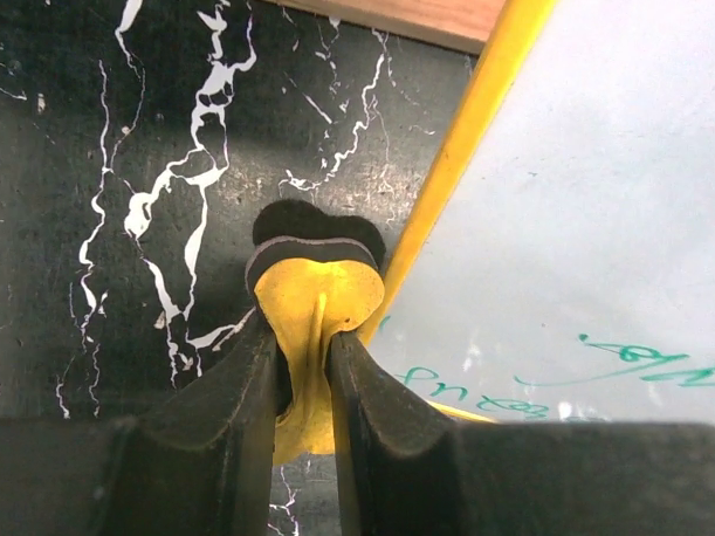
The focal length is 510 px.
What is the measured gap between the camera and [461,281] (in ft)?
0.507

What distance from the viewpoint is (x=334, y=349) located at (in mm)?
118

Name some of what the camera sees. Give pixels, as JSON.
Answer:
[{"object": "whiteboard", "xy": [643, 197]}]

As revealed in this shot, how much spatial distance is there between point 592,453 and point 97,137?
0.235 metres

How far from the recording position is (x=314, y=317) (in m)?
0.126

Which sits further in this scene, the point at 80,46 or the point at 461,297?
the point at 80,46

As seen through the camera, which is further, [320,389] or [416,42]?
[416,42]

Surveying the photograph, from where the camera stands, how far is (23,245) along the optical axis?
0.686 feet

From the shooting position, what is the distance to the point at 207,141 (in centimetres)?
22.8

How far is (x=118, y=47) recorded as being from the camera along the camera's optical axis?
0.217 m

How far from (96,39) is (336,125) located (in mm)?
115

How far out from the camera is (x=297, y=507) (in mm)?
244

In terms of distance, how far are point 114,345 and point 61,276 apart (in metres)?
0.039

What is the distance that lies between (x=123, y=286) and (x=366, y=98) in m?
0.145

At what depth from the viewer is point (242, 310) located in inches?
9.22

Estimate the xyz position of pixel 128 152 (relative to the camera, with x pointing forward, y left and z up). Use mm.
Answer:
(219, 104, 52)

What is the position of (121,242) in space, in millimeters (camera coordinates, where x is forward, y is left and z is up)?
(220, 107, 11)

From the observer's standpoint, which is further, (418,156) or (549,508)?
(418,156)
